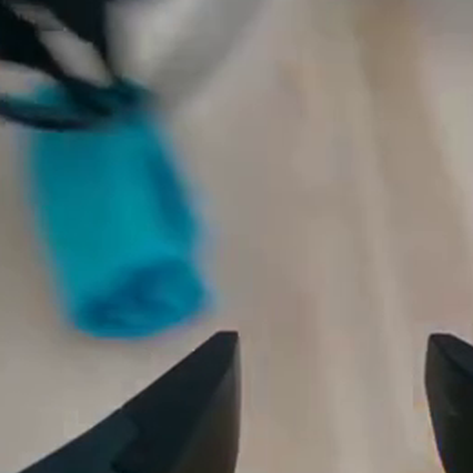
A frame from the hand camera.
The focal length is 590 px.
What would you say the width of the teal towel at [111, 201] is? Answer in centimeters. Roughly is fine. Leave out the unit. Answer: 7
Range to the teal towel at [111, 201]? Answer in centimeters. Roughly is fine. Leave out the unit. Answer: 28
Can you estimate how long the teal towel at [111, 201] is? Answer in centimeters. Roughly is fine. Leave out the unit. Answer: 11
